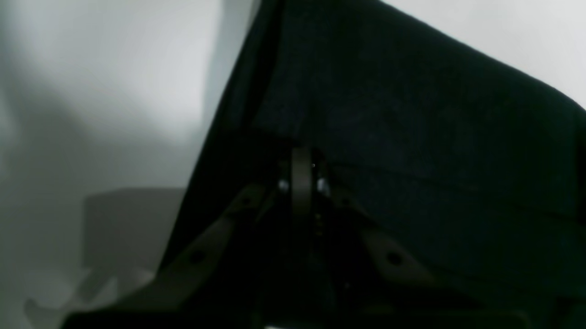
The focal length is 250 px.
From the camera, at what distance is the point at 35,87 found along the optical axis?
4.16 inches

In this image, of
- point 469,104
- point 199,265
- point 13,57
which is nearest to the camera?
point 199,265

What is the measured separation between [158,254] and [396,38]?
0.534ft

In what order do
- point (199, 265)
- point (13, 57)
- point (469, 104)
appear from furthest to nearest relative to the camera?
point (469, 104) → point (13, 57) → point (199, 265)

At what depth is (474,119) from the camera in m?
0.146

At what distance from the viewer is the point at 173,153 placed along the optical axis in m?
0.114

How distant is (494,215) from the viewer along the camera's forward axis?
155 mm

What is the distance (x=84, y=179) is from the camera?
111 mm

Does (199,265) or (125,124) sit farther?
(125,124)

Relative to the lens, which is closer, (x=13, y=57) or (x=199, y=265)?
(x=199, y=265)

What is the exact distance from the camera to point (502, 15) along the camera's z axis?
0.451 ft

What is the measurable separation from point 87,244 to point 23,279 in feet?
0.102

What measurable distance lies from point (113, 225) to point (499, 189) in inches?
8.43

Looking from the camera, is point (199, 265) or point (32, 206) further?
point (32, 206)

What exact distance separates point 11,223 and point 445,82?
0.224m

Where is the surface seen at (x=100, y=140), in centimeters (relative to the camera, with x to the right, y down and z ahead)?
(-8.9, -1.2, 11.1)

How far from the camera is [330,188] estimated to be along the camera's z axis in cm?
9.2

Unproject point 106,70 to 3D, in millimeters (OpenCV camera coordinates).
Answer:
(-85, -43, 109)

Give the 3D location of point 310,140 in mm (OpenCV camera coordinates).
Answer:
(7, -15, 139)

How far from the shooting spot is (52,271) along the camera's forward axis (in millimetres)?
111

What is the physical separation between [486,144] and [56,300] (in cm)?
24.0

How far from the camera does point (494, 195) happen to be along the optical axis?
0.154 metres

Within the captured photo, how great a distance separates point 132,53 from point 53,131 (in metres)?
0.049
